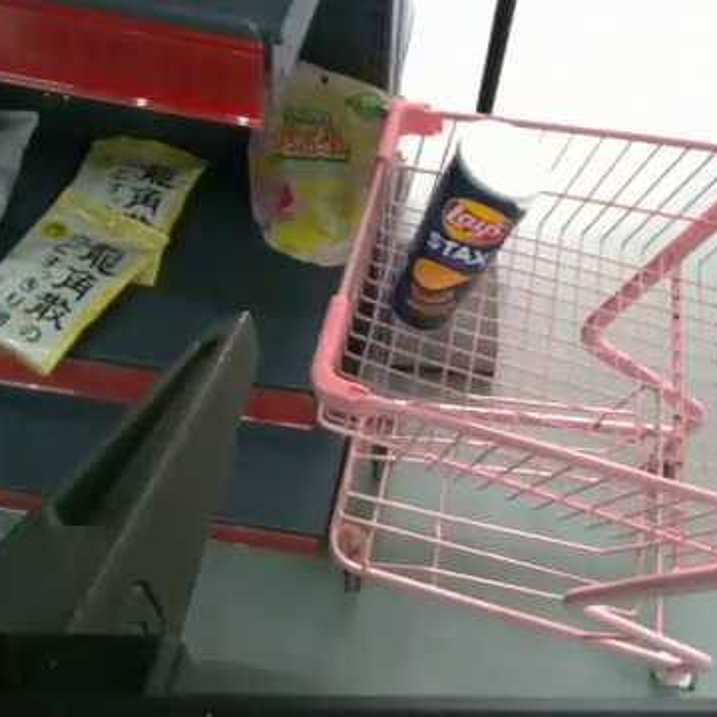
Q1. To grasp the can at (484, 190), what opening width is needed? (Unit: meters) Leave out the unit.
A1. 0.061

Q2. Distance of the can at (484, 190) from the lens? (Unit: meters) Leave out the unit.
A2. 0.447

